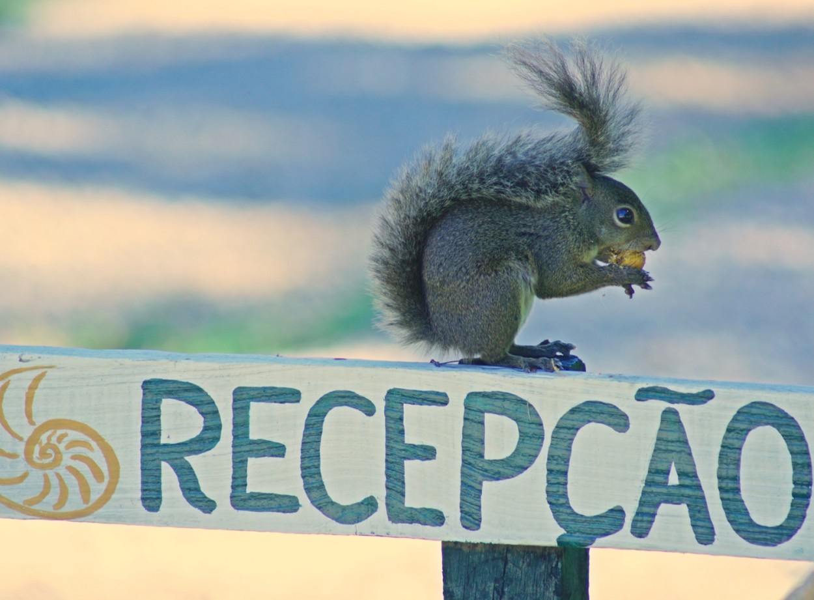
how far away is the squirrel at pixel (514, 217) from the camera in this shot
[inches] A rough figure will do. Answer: Roughly 33 inches.
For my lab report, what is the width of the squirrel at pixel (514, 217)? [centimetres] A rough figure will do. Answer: Roughly 12 centimetres.
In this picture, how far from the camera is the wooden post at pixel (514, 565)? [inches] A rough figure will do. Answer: Roughly 28 inches.
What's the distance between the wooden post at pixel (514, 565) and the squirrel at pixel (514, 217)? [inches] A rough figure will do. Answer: Roughly 8 inches.
